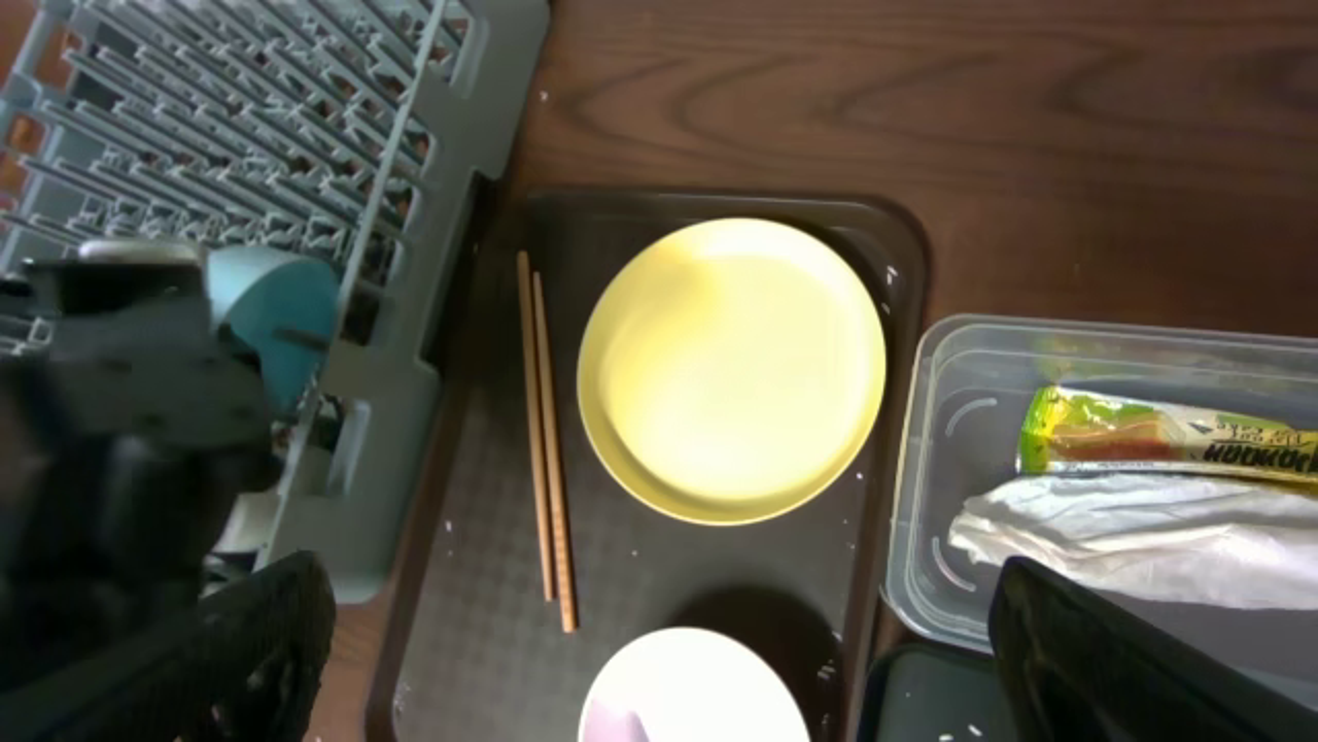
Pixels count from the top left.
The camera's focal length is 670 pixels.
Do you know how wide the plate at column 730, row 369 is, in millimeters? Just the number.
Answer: 187
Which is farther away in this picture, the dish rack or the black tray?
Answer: dish rack
